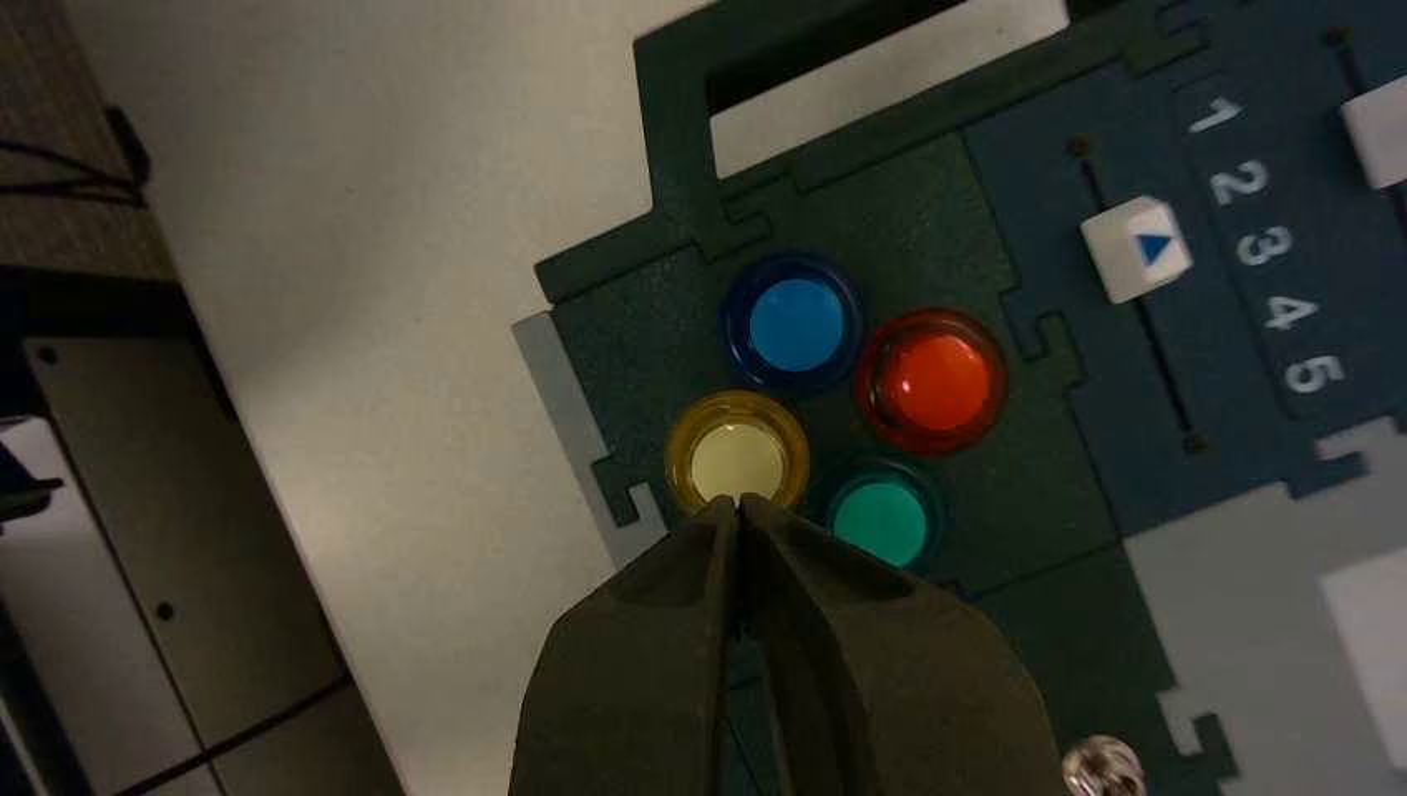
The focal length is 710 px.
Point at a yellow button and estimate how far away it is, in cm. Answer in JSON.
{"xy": [739, 456], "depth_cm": 15.4}
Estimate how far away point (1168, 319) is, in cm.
15.2
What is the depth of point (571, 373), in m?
0.163
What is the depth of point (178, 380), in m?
0.435
